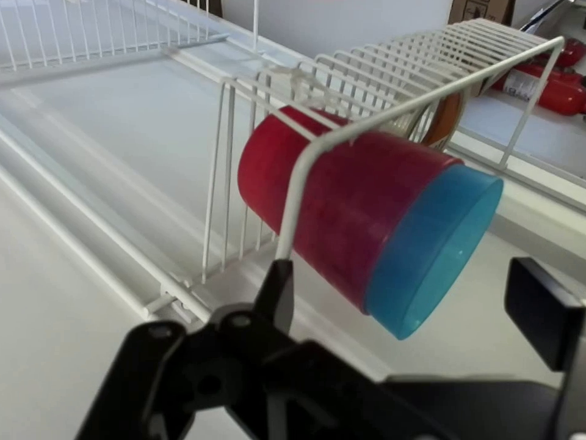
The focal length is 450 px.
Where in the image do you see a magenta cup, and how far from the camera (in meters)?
(344, 208), 0.177 meters

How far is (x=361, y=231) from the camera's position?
171 millimetres

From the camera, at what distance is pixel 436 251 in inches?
6.26

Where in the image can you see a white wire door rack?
[296, 183]

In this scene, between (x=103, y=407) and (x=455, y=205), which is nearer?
(x=103, y=407)

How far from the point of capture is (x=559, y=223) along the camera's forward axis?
35.3 centimetres

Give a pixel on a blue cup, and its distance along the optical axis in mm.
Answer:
(437, 250), 159 mm

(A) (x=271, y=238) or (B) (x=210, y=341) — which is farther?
(A) (x=271, y=238)

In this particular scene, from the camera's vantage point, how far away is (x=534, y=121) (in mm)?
1132

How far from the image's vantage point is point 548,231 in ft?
1.13

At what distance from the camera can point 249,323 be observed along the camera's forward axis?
11.5 cm

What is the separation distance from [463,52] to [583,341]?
209mm

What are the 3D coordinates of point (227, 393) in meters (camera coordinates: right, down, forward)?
(-0.017, 0.045, 0.116)

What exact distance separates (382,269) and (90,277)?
166mm

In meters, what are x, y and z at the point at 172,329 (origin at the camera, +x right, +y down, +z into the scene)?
(-0.029, 0.027, 0.111)

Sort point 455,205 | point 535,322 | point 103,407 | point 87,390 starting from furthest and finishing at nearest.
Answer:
point 87,390
point 455,205
point 535,322
point 103,407

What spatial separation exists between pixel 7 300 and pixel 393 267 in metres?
0.19

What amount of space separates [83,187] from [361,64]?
0.21 meters

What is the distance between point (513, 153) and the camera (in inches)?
16.06

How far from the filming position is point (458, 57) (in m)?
0.25
